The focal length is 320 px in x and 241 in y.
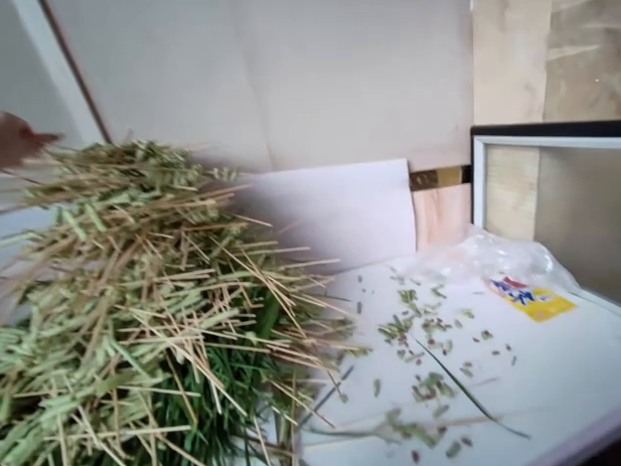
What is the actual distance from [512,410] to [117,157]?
0.718 metres

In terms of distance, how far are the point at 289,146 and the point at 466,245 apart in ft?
1.654

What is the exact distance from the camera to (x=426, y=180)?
0.788m

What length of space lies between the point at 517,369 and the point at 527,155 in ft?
1.771

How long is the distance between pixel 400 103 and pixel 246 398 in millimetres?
745

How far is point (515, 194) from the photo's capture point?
67.8 cm

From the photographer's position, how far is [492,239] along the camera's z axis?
26.44 inches

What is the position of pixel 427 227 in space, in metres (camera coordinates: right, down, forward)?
(0.333, -0.019, 0.861)

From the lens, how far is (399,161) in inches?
29.03

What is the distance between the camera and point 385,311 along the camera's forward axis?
25.80 inches

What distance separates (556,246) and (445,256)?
0.950 ft

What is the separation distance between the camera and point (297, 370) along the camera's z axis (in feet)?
1.759

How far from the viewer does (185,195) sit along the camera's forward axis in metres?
0.505

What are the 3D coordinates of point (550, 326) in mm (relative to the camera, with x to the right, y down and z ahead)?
(417, 223, 509)

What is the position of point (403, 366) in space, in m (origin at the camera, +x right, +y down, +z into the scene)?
(0.149, 0.275, 0.515)

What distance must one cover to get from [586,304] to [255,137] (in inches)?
31.47

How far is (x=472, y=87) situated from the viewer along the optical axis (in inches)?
26.62

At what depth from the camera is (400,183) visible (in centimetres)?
76.0
